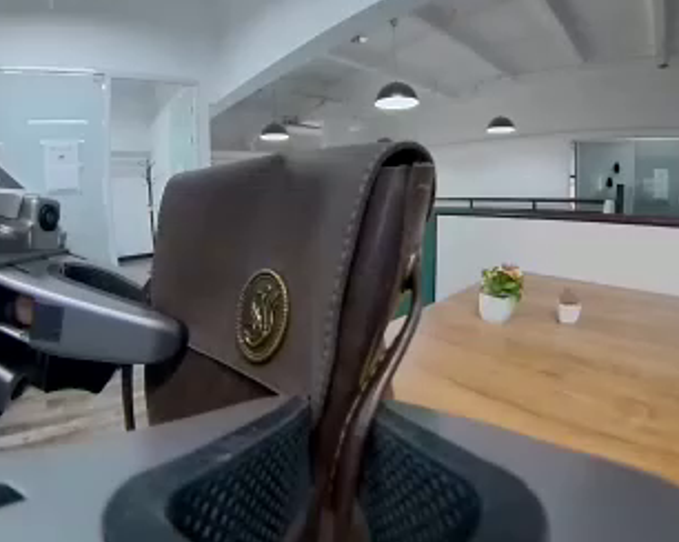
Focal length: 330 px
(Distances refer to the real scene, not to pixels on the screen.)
how far away is the point at [591, 283] from the point at [107, 172]
Reply in plain English. Estimated: 3.83 metres.
Estimate the distance from the camera to the point at [87, 143]. Reply in plain English. Somewhere near 2.65 metres.
What depth does the camera see the point at [600, 189] at? Reply in plain English. I'd say 5.24 metres.
The point at [500, 154] — depth? Reply in plain English. That's 5.97 metres.
If you measured from the camera, would the point at [107, 172] or the point at [584, 252] be closer? Reply in plain English. The point at [584, 252], it seems.
Answer this for the image: the point at [85, 236] closer to the camera than the point at [591, 283]? True or false? False.
What's the 3D distance the point at [584, 252] to the point at [500, 154]? Reply in plain English. Just about 5.87 metres.
Any idea how far the point at [600, 189] is from the point at [87, 143]? Reply in plain English. Just about 7.85 metres.
